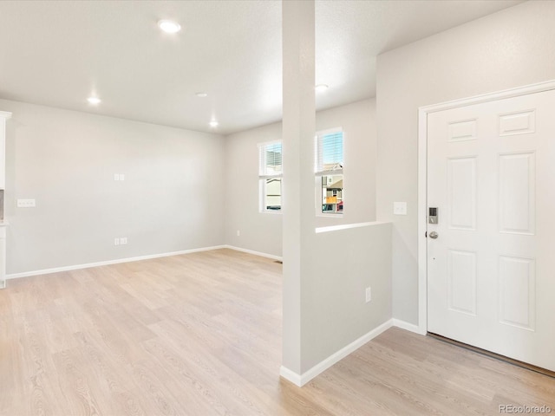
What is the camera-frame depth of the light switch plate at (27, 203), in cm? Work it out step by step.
Edge pixels: (16, 203), (35, 203)
Actual size parallel to the image plane ≈ 29.5 cm
Apparent size = 35 − 16 = 19 px
Focal length ≈ 290 px
Distance = focal length × actual size / apparent size = 290 × 29.5 / 19 = 450.3 cm
